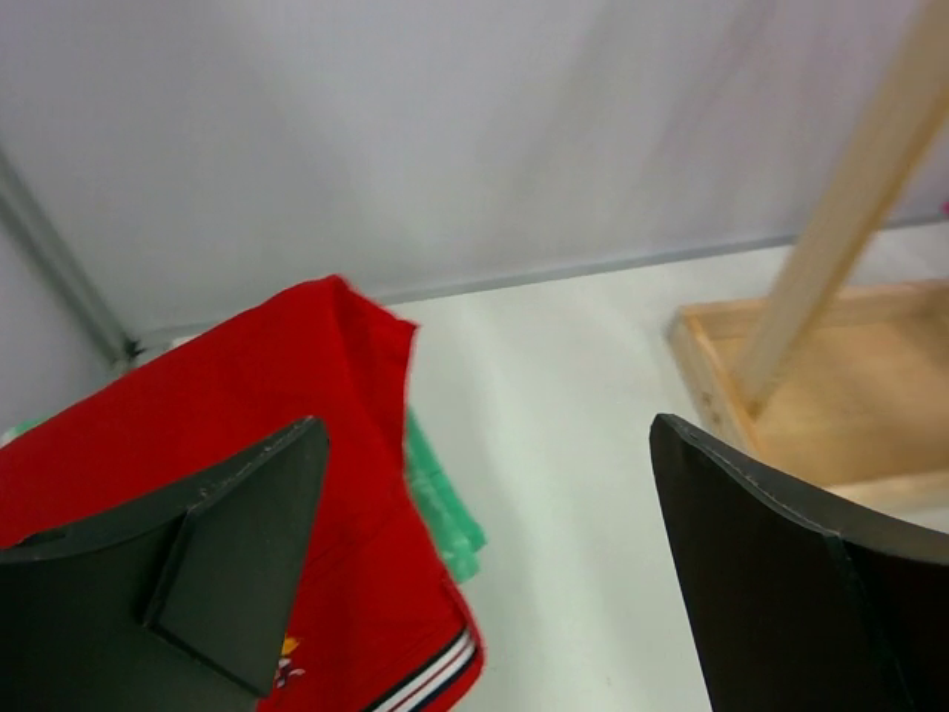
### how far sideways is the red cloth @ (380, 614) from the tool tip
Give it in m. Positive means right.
-0.05

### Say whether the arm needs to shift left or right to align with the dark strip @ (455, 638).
left

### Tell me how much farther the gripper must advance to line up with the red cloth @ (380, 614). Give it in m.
0.01

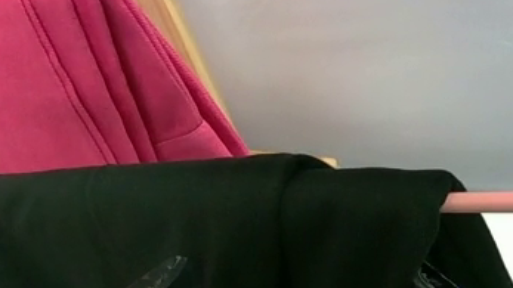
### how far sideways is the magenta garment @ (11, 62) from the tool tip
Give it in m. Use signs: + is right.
-0.18

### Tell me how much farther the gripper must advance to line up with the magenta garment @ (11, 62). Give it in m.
0.21

